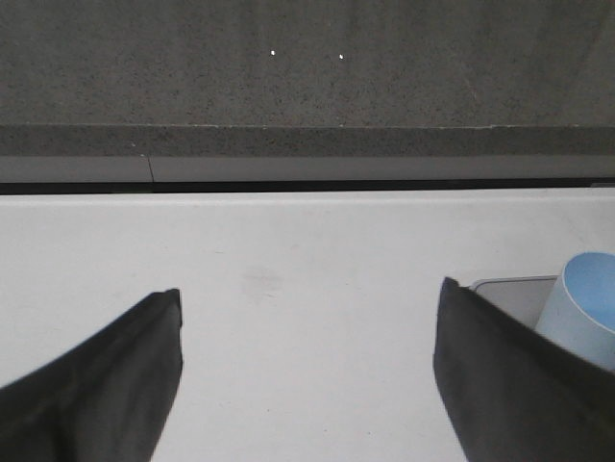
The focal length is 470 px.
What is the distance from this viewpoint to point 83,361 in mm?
77

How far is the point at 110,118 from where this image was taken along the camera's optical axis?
0.478 meters

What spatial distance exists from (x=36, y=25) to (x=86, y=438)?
68.1 centimetres

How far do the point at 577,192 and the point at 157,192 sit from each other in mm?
513

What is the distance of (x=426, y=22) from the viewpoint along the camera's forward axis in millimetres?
696

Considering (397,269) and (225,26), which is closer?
(397,269)

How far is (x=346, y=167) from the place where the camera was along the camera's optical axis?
0.542m

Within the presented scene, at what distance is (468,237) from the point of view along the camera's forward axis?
526 millimetres

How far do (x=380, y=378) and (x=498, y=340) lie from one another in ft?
1.103

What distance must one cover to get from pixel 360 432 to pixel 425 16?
0.588 m

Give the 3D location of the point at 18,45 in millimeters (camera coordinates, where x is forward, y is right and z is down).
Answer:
(572, -349, -197)

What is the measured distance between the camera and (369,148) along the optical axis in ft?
1.698

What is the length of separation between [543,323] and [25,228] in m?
0.497

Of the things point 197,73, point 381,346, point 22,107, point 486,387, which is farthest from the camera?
point 197,73

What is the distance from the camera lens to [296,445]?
361mm

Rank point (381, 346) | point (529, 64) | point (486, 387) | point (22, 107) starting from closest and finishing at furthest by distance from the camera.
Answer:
point (486, 387)
point (381, 346)
point (22, 107)
point (529, 64)

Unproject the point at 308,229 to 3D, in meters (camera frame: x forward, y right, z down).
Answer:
(0.520, 0.001, 0.022)

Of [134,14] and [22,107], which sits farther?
[134,14]

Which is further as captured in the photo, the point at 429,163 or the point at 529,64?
the point at 529,64

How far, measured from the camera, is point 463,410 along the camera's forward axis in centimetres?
9.9

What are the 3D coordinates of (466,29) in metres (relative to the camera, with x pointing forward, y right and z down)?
(0.686, 0.228, -0.260)

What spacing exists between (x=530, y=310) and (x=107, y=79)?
49.2cm

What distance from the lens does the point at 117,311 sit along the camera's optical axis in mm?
433
